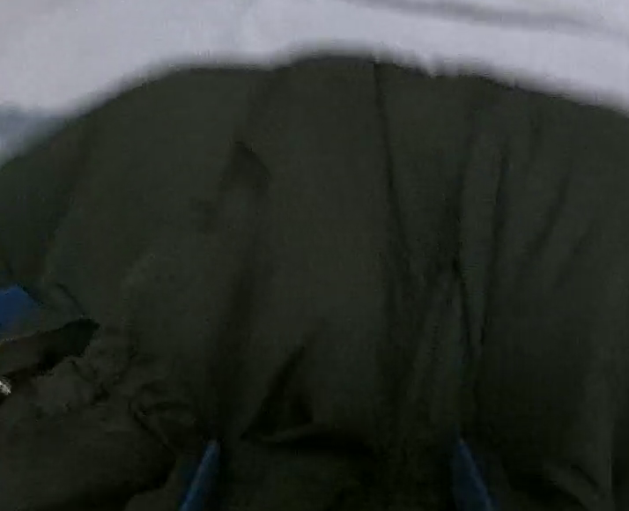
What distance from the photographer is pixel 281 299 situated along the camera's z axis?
0.455 ft

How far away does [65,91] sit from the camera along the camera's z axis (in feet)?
1.471

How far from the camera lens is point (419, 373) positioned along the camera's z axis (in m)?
0.130

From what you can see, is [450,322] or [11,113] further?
[11,113]

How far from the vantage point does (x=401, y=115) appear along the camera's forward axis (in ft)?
0.562

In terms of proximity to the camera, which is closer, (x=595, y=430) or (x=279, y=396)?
(x=595, y=430)

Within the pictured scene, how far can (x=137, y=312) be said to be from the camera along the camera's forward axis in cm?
14.2

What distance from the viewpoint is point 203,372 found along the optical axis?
13.1 centimetres

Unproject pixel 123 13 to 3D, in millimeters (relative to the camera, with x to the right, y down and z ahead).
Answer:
(-200, -255, 508)

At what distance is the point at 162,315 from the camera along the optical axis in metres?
0.139

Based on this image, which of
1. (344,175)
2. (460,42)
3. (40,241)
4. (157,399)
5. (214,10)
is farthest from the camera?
(214,10)

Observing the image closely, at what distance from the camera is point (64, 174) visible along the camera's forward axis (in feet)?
0.631

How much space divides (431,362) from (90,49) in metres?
0.487

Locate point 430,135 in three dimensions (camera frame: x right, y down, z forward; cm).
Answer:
(3.5, -3.8, 16.4)

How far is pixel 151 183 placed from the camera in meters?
0.173

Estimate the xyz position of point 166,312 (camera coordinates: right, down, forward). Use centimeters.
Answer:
(-3.9, 1.4, 13.9)

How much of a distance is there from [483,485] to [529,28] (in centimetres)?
34.6

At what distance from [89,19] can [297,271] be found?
0.523m

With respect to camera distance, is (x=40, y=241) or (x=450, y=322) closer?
(x=450, y=322)

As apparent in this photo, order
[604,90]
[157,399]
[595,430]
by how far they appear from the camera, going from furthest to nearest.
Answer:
[604,90] > [157,399] > [595,430]

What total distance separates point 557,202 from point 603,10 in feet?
0.990

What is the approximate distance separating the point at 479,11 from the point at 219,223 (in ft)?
1.021

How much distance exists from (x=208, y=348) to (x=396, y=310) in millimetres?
48
